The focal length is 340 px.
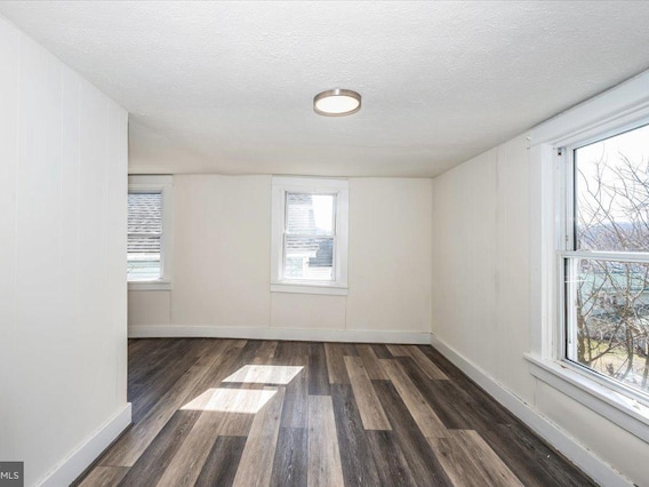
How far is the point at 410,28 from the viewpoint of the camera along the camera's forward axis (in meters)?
1.36

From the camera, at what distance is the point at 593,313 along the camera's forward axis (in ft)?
7.23

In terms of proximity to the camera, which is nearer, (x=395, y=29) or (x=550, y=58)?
(x=395, y=29)

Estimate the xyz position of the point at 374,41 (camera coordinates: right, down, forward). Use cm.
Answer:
(21, -87, 145)

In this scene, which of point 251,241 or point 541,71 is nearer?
point 541,71

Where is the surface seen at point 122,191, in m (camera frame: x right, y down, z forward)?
(-1.39, -0.36, 2.25)

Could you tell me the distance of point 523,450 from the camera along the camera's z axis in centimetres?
219

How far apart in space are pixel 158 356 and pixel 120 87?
116 inches

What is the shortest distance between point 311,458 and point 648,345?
6.42ft

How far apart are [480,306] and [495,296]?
0.96 feet

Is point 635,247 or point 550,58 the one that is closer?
point 550,58

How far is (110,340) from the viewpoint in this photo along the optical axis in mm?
2095

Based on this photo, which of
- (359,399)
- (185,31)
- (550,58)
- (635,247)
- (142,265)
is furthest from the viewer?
(142,265)

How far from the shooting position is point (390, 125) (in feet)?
8.22

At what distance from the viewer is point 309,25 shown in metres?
1.33

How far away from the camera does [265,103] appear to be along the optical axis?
2103mm

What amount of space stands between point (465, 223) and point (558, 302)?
1.36 m

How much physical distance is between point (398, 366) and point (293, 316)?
1.53 m

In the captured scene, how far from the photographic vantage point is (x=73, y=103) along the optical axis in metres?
1.74

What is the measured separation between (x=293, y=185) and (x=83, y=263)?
9.64 feet

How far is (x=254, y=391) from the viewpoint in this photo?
2.90 m

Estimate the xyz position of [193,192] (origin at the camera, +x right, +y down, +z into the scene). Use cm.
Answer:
(-178, -69, 447)

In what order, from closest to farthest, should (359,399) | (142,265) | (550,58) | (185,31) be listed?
(185,31), (550,58), (359,399), (142,265)
